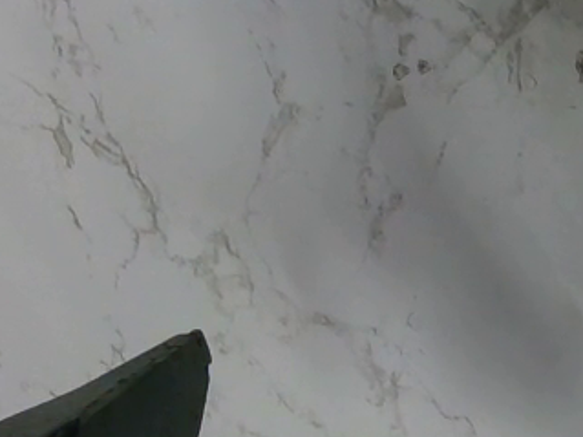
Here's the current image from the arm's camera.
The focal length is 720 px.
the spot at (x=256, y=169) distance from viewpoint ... 185 millimetres.
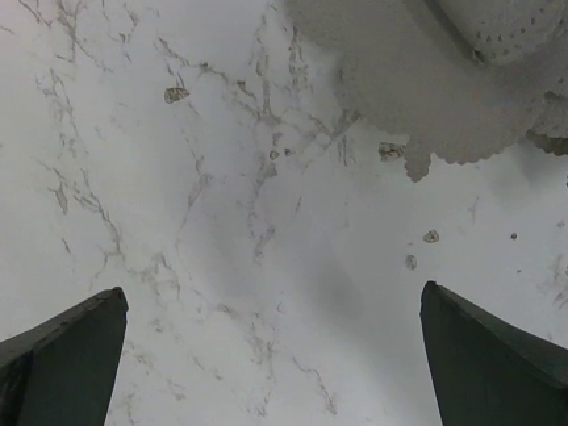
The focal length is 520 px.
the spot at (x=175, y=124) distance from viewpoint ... 203 millimetres.
